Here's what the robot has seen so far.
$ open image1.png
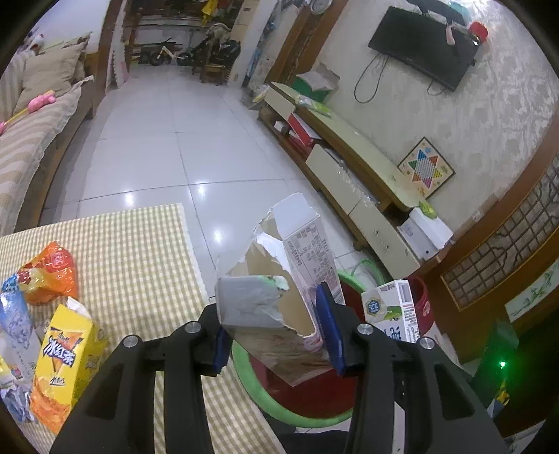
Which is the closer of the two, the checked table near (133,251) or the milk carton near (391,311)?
The milk carton
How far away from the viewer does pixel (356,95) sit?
About 1.320 m
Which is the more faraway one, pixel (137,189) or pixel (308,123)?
Pixel (308,123)
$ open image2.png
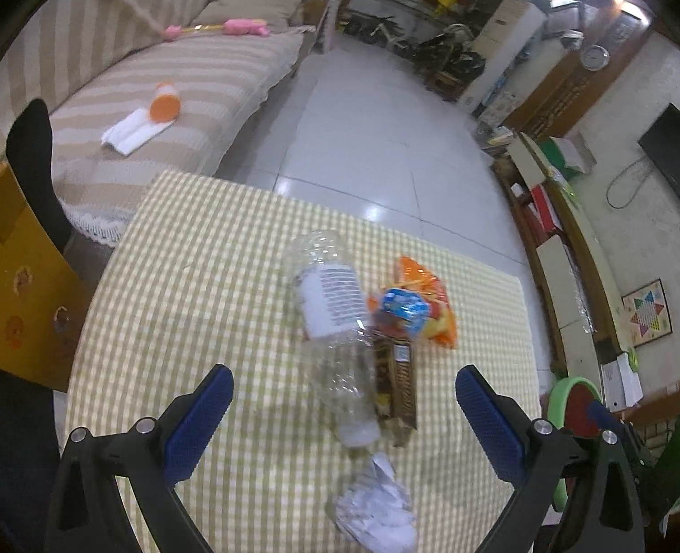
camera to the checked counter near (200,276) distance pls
About 0.223 m
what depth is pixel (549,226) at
About 1.160 m
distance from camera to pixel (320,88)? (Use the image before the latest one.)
About 1.437 m
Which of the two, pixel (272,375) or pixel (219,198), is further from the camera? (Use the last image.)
Pixel (219,198)
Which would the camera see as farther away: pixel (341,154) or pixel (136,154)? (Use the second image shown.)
Pixel (341,154)
